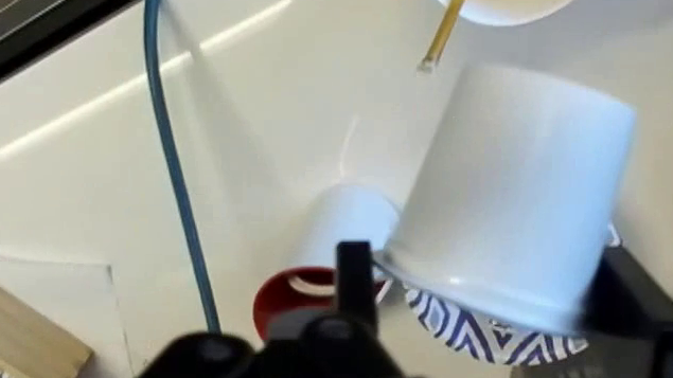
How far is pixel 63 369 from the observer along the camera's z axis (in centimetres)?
64.2

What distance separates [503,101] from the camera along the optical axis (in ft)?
0.54

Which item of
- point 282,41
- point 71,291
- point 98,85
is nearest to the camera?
point 282,41

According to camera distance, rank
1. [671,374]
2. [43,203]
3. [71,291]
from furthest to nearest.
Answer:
[71,291], [43,203], [671,374]

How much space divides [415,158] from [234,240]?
0.16 meters

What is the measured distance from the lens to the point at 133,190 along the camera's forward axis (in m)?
0.58

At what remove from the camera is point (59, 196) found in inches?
23.66

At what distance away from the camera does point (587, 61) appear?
472 millimetres

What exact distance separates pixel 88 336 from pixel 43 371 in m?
0.05

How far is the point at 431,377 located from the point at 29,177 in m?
0.35

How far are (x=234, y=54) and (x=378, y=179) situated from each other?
129 millimetres

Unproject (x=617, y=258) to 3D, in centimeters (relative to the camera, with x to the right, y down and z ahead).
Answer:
(5.7, 1.4, 15.6)

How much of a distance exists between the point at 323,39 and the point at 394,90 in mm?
56

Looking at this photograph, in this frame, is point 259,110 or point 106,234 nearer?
point 259,110

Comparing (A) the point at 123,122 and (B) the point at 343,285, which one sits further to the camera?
(A) the point at 123,122

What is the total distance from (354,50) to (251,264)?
0.643 ft

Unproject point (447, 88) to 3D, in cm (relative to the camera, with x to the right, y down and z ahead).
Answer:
(7.1, -6.4, 49.7)

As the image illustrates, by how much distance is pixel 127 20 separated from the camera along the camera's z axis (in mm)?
519

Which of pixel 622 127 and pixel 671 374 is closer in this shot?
pixel 671 374

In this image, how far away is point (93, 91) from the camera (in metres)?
0.55

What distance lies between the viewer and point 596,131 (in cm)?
16.1

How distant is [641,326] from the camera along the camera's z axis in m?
0.14

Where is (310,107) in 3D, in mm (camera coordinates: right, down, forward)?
(-18, -54, 522)
